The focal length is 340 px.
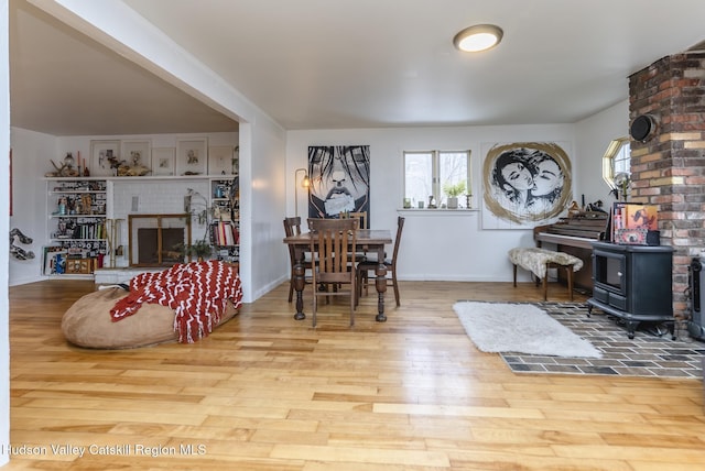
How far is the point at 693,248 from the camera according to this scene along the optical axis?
268 centimetres

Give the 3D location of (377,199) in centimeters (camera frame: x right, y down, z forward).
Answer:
(37, -54, 512)

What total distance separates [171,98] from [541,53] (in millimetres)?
3642

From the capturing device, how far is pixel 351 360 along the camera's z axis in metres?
2.26

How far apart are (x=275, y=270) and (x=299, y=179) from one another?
142 cm

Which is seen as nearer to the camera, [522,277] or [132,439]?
[132,439]

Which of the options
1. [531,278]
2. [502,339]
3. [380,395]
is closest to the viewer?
[380,395]

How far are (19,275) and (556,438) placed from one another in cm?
693

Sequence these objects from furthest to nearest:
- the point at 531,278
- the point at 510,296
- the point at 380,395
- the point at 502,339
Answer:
1. the point at 531,278
2. the point at 510,296
3. the point at 502,339
4. the point at 380,395

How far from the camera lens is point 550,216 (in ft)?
16.0

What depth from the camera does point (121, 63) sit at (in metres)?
2.87

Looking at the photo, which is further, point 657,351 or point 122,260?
point 122,260

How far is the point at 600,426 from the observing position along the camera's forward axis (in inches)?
60.1

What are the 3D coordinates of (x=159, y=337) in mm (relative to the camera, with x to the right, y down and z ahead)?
(-1445, 762, 2559)

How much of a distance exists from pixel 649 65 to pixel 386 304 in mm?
3187

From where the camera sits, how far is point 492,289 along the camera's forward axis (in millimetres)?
4418

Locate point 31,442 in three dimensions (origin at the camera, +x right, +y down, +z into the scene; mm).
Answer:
(-1345, 870, 1434)

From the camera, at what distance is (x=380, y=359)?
7.45 feet

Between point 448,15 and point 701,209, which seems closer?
point 448,15

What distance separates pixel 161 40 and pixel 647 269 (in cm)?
397

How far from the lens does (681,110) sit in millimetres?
2688

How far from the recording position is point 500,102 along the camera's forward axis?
3924mm

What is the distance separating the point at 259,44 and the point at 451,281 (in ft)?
12.8
